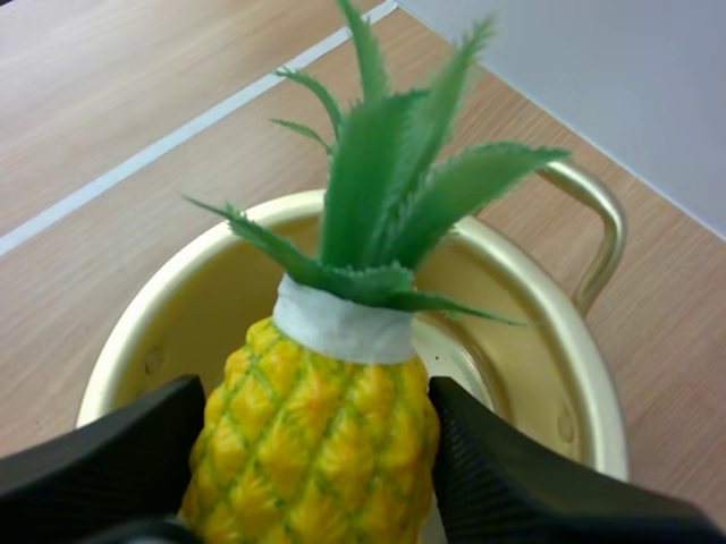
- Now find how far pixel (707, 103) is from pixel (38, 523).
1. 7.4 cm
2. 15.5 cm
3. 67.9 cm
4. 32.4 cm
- 4. 32.4 cm
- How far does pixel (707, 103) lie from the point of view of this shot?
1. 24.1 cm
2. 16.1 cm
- 1. 24.1 cm
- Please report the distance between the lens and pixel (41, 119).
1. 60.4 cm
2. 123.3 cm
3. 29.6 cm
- 3. 29.6 cm
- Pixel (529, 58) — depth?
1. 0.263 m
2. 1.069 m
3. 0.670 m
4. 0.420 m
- 1. 0.263 m
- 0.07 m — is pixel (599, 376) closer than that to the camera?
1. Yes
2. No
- 2. No
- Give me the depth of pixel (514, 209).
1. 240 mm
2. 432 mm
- 1. 240 mm
